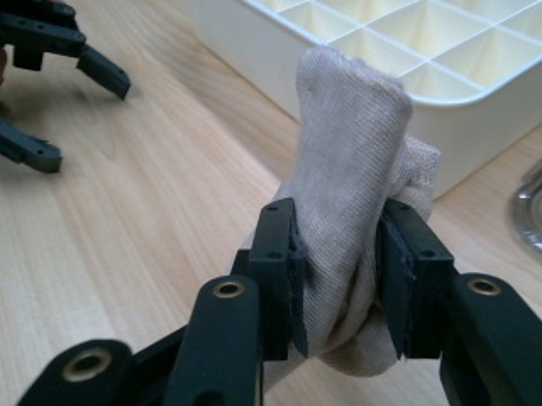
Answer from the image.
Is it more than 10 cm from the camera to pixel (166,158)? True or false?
True

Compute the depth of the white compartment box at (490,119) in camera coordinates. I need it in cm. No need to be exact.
16 cm

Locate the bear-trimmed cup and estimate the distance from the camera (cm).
Not in view

